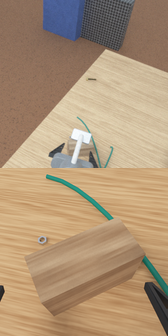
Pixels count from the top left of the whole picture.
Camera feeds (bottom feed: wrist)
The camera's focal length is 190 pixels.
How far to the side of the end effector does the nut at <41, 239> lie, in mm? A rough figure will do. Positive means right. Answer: -38
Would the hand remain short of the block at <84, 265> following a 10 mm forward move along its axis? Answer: Yes
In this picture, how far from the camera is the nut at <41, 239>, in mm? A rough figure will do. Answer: 219
